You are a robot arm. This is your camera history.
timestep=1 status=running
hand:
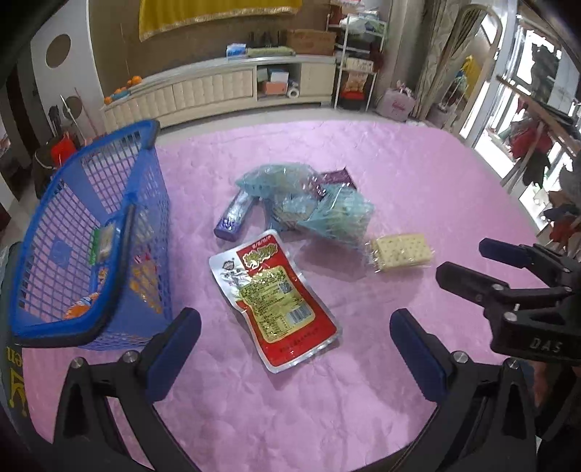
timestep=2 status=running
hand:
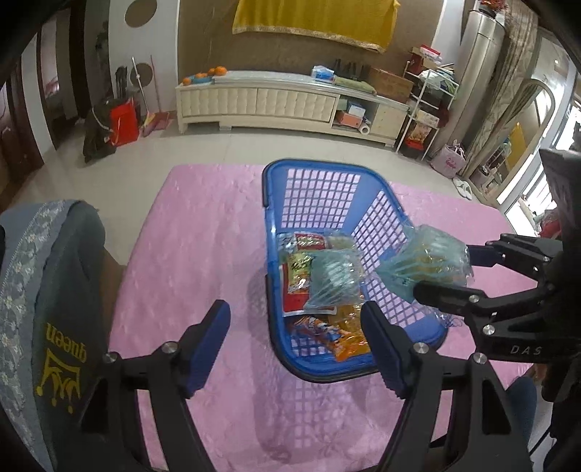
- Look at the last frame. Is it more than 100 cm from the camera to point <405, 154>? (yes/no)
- yes
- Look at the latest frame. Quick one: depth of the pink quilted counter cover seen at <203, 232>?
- 34 cm
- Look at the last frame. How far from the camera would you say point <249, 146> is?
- 127 cm
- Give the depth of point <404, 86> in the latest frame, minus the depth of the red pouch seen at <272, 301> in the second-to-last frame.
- 98 cm
